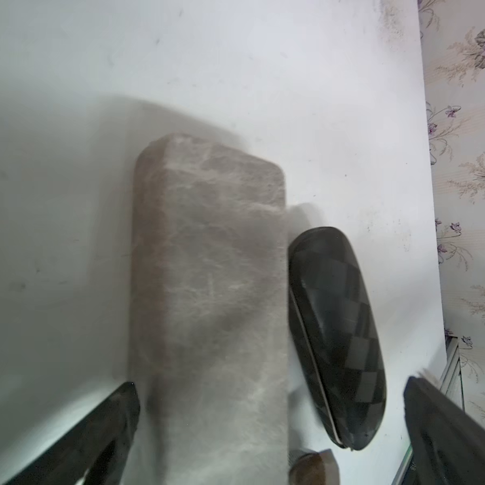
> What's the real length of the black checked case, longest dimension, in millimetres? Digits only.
152
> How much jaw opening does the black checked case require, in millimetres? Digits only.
58
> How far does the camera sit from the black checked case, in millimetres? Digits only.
170
